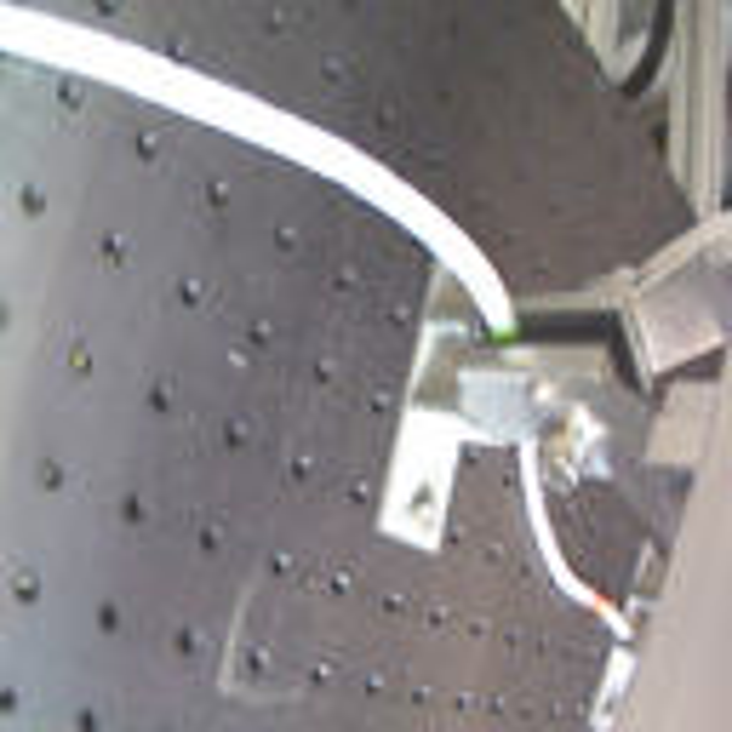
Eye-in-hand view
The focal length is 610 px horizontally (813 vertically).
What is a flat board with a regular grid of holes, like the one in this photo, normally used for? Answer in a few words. Mounting equipment
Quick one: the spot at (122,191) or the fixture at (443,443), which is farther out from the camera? the fixture at (443,443)
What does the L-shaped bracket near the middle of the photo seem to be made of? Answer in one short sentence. It seems to be made of metal.
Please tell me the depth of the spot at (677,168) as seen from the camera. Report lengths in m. 0.448 metres
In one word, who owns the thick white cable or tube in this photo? Unknown
